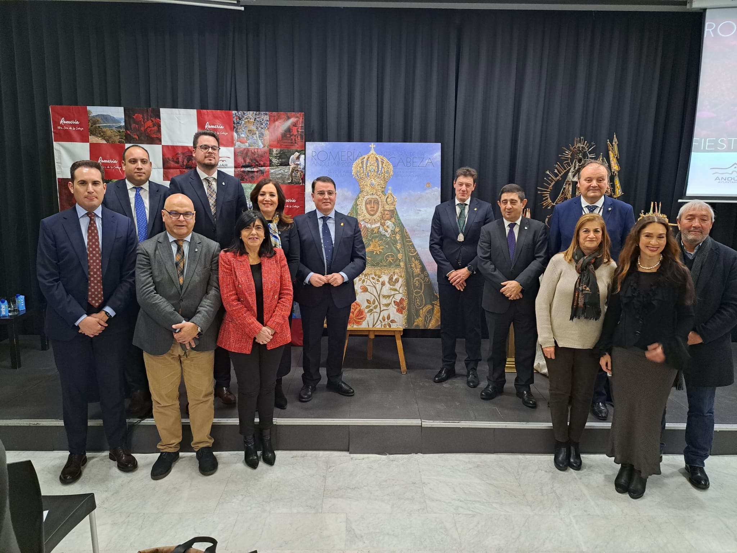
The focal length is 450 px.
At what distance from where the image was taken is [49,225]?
8.39ft

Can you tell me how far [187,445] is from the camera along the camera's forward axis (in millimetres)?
2994

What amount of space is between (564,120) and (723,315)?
2977 millimetres

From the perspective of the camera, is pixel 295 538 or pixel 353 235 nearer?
pixel 295 538

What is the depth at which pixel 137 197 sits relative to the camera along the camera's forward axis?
3.03 m

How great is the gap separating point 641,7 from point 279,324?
474 centimetres

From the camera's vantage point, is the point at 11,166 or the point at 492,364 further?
the point at 11,166

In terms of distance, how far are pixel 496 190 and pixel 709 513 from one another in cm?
334

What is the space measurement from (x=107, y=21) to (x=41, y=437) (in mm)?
4055

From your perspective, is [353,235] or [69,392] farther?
[353,235]

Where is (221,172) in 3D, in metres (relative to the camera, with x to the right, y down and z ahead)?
(-1.04, -0.73, 3.15)

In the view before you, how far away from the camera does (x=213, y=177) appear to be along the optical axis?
310 cm

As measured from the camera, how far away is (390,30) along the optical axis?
15.2 ft

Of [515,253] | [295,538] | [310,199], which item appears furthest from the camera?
[310,199]

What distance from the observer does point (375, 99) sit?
15.5ft

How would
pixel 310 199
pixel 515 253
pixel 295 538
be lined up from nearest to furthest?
pixel 295 538, pixel 515 253, pixel 310 199

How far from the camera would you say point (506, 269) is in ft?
10.6

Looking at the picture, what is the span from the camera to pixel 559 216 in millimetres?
3197

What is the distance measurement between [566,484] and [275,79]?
4.49 meters

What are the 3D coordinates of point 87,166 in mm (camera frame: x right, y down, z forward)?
(-1646, -643, 2617)

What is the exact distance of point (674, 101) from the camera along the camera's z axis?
4.79m

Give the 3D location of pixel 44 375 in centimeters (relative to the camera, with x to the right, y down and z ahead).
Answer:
(-269, 82, 371)

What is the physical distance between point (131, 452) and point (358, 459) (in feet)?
5.01
